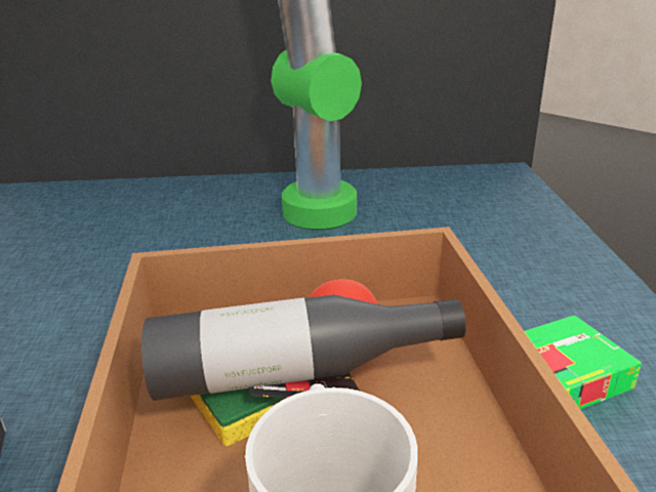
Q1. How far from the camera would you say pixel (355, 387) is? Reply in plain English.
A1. Looking through the camera, pixel (355, 387) is about 46 cm away.

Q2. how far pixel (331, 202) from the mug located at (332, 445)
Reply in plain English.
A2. The distance from pixel (331, 202) to the mug located at (332, 445) is 42 cm.

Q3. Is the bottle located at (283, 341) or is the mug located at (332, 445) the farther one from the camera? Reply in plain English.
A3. Of the pair the bottle located at (283, 341) and the mug located at (332, 445), the one farther out is the bottle.

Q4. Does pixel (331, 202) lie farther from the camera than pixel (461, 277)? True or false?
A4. True.

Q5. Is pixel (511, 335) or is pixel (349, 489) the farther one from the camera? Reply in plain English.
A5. Out of pixel (511, 335) and pixel (349, 489), the one further from the camera is pixel (511, 335).

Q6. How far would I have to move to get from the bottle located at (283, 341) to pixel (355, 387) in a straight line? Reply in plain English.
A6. distance from the bottle located at (283, 341) to pixel (355, 387) is roughly 8 cm

